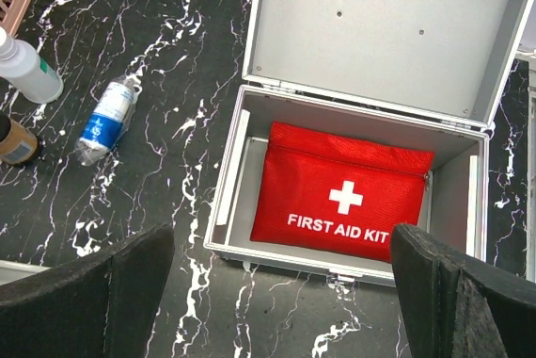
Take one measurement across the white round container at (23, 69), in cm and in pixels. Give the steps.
Actual size ≈ 4.4 cm
Edge pixels: (11, 83), (37, 52)
Apparent size = sqrt((37 - 11)^2 + (83 - 52)^2) = 40 px
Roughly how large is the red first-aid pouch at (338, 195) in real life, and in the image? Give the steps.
Actual size ≈ 18.2 cm
Edge pixels: (261, 181), (419, 211)
Apparent size = sqrt((419 - 261)^2 + (211 - 181)^2) = 161 px
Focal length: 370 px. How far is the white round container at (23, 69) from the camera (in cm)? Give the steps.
Depth = focal length * actual size / apparent size = 370 * 4.4 / 40 = 40.7 cm
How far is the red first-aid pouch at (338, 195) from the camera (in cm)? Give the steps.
Depth = focal length * actual size / apparent size = 370 * 18.2 / 161 = 41.8 cm
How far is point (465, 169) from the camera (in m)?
0.388
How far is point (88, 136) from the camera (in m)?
0.417
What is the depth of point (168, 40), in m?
0.491
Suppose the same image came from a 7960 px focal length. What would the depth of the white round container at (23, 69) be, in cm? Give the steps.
Depth = focal length * actual size / apparent size = 7960 * 4.4 / 40 = 875.6 cm
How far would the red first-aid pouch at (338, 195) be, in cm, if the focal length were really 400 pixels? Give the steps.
Depth = focal length * actual size / apparent size = 400 * 18.2 / 161 = 45.2 cm
